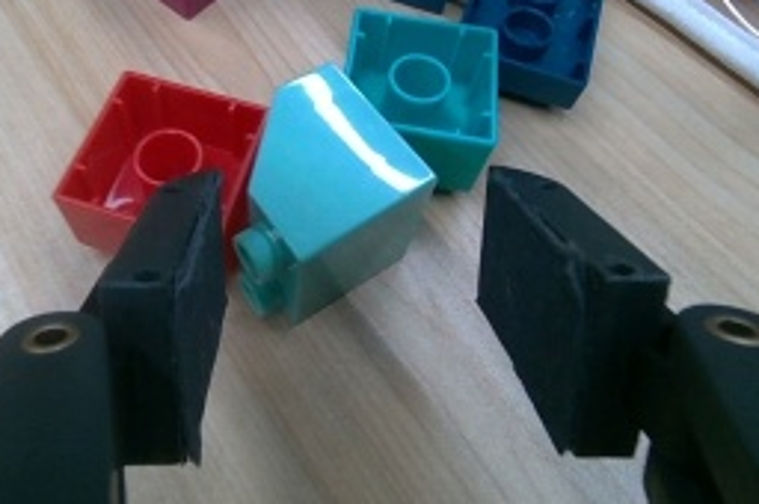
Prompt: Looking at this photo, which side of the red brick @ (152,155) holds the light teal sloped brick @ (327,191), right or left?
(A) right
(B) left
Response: A

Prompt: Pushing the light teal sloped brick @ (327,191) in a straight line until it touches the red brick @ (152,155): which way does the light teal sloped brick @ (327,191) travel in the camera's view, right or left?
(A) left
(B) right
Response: A

